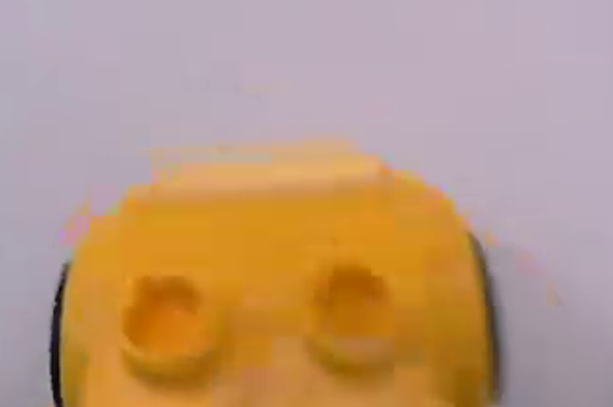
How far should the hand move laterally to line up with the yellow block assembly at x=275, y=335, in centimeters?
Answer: 0.4 centimetres to the left
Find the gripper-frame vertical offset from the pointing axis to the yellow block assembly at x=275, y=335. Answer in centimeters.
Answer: 1.4 centimetres up
